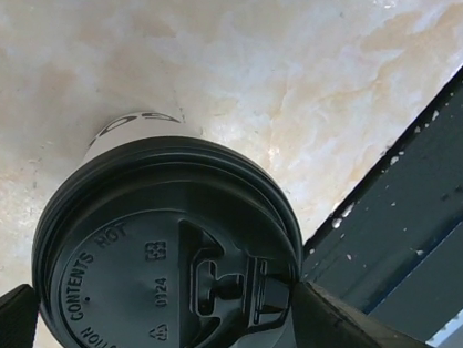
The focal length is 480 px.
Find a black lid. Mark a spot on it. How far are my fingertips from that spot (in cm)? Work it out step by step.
Where the fingertips would meet: at (163, 295), depth ≈ 14.9 cm
Black lid: at (167, 254), depth ≈ 14.5 cm
Forward = object depth - fingertip depth = 14.5 - 14.9 = -0.4 cm
Right of the fingertips ≈ 0.1 cm
Down from the fingertips ≈ -1.3 cm
Straight-line distance = √(forward² + right² + down²) = √((-0.4)² + 0.1² + (-1.3)²) = 1.4 cm
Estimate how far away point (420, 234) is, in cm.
28.6
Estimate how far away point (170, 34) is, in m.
0.23
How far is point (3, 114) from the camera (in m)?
0.24
